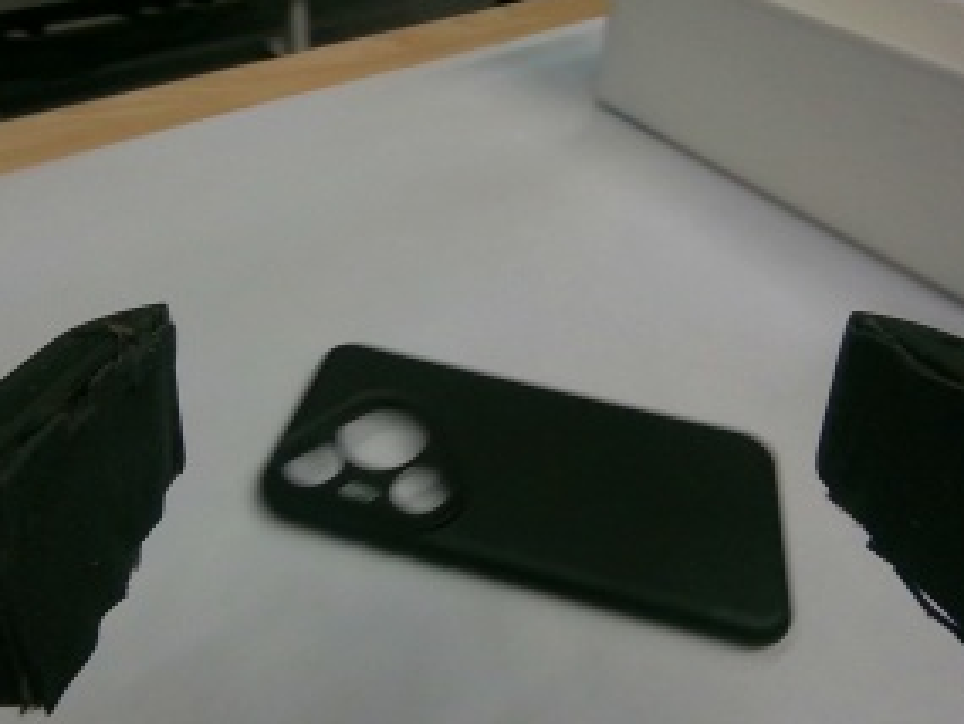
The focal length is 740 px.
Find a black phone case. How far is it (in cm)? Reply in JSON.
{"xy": [610, 502], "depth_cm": 23.2}
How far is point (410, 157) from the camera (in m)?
0.401
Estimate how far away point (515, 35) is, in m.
0.574
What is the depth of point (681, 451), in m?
0.250
